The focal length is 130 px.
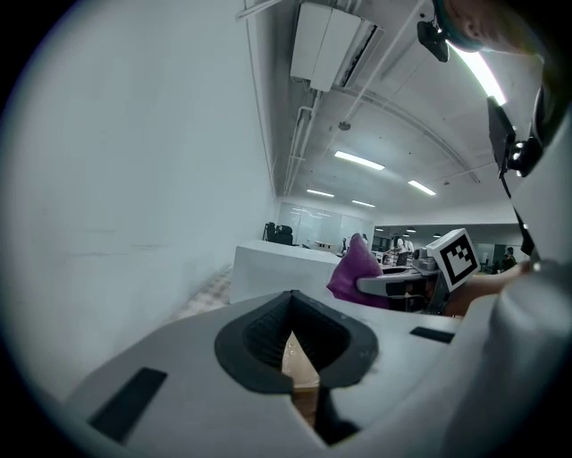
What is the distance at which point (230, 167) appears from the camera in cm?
84.7

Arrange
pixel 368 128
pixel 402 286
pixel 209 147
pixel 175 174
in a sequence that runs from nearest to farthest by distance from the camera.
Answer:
1. pixel 402 286
2. pixel 175 174
3. pixel 209 147
4. pixel 368 128

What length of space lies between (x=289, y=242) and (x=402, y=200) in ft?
19.010

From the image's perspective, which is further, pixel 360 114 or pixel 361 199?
pixel 361 199

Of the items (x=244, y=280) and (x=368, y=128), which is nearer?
(x=244, y=280)

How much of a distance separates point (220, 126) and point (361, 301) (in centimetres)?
89.4

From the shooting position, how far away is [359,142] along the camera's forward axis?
294.9cm

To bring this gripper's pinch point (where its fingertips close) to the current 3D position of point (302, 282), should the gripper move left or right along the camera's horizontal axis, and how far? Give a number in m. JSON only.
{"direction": "right", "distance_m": 0.045}

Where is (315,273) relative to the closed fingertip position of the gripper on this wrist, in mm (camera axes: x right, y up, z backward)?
(93, -115, -366)

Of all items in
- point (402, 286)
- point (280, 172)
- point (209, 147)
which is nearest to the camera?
point (402, 286)

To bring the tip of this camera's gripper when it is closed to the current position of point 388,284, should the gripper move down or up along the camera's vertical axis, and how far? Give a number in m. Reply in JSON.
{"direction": "down", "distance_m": 0.029}

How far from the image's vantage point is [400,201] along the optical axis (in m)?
5.060

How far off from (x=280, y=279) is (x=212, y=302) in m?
0.300

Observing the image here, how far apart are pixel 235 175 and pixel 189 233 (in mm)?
625

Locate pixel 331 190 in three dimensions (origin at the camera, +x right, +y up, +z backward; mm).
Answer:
(1853, 1617, -5584)

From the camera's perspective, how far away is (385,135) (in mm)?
2418

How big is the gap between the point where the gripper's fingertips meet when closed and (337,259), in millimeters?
497

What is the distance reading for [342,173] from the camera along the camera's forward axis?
15.452 ft

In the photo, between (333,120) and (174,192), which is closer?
(174,192)

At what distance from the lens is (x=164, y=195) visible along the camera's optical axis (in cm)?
35.2

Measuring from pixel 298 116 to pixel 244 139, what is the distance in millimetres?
1304

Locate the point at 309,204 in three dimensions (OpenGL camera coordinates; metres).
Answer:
(0.888, 0.956, -5.509)

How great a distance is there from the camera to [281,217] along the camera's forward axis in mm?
5419

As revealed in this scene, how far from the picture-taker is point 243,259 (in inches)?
18.77

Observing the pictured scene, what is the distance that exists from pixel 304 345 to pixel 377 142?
414.7cm

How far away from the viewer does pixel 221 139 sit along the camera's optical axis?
62.6 cm

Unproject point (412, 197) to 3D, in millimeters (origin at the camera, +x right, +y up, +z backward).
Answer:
(5181, 1261, -4393)
